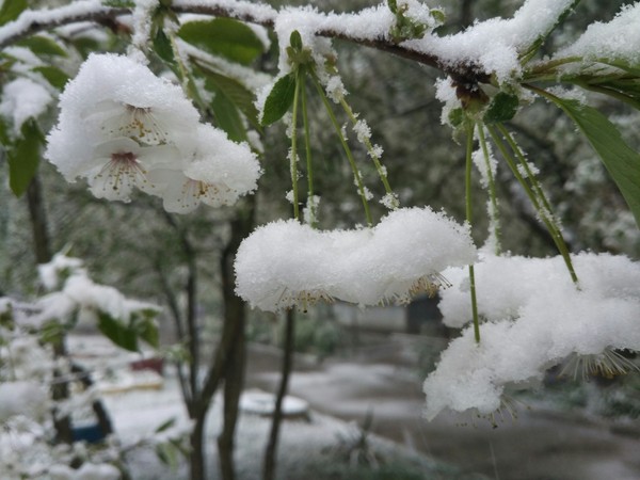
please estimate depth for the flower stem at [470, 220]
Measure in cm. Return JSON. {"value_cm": 21.2}
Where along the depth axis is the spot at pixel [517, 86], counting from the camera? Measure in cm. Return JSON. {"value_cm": 19.4}
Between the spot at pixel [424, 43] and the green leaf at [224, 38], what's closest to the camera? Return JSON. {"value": "spot at pixel [424, 43]"}
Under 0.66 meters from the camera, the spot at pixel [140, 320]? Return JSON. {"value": true}
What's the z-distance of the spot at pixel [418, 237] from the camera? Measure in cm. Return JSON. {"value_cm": 19.7}
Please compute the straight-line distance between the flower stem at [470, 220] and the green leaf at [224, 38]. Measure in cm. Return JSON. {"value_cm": 11.6}
